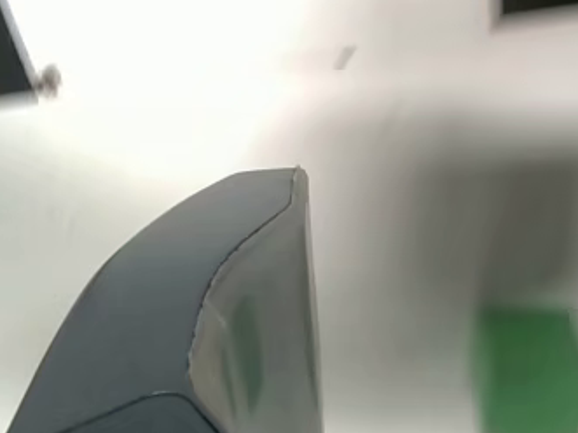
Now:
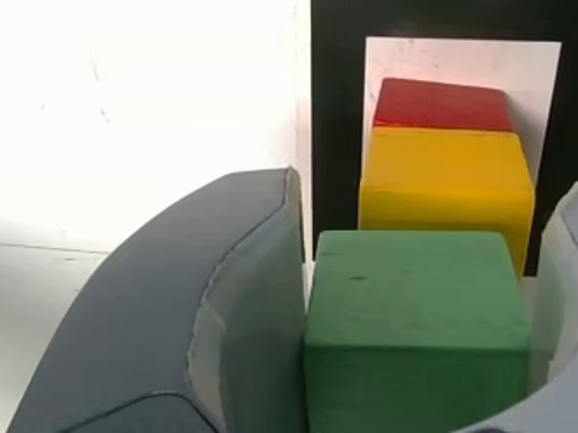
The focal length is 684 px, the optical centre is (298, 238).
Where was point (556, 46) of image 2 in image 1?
out of view
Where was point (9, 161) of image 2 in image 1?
out of view
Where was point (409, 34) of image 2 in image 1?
out of view
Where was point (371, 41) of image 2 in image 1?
out of view
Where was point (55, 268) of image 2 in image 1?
[191, 100]
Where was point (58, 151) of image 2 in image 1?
out of view
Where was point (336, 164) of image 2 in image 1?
out of view
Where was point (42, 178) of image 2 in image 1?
out of view
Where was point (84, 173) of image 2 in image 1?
out of view
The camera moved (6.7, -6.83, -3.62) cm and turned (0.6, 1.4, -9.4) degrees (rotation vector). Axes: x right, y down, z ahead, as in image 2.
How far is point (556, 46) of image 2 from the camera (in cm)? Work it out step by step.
In image 1: out of view, so can't triangulate
Estimated depth ~ 21.5 cm
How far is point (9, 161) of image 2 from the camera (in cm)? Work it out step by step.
In image 1: out of view, so can't triangulate
Estimated depth ~ 26.9 cm
